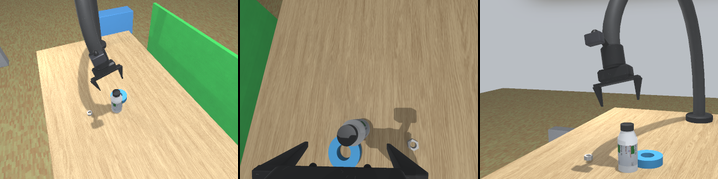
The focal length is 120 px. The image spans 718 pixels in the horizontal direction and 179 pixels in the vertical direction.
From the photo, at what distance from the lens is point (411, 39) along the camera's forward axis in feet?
0.96

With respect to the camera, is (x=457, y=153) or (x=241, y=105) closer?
(x=457, y=153)

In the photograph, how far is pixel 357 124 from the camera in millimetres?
194

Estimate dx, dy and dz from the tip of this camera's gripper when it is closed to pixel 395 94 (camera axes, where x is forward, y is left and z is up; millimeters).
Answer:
(148, -99, 49)

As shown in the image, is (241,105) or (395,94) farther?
(241,105)

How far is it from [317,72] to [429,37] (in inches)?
12.07

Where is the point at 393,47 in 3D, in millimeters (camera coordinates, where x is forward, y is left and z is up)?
(299, -89, 108)

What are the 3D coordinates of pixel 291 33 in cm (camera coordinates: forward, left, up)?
(38.8, 22.5, 18.7)

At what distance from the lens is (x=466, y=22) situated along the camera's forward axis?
27.4cm

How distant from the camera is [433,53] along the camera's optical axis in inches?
10.81

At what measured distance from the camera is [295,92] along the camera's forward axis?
13.11 inches

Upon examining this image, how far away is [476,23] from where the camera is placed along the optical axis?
0.27 m

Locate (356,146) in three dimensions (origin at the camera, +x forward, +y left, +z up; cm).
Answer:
(24.7, 0.5, -12.1)

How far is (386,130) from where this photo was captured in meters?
0.26

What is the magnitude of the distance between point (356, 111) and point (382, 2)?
318mm

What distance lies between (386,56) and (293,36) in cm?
31.4

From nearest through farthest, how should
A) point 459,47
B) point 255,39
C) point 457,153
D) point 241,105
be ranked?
point 457,153 < point 459,47 < point 241,105 < point 255,39

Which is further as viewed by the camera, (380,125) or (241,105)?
(241,105)

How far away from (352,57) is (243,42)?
0.49m

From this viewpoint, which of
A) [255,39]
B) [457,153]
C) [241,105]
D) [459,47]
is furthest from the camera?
[255,39]

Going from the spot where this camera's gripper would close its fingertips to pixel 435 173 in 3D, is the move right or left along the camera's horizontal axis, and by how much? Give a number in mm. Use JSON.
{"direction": "right", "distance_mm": 160}

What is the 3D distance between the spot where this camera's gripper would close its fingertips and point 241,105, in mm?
576

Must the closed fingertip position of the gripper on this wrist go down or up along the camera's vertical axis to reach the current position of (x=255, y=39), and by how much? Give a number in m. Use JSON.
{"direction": "up", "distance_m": 0.279}

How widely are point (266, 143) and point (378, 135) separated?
304mm

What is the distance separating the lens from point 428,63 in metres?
0.27

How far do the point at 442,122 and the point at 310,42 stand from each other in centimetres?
40.9

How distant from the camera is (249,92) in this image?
1.628ft
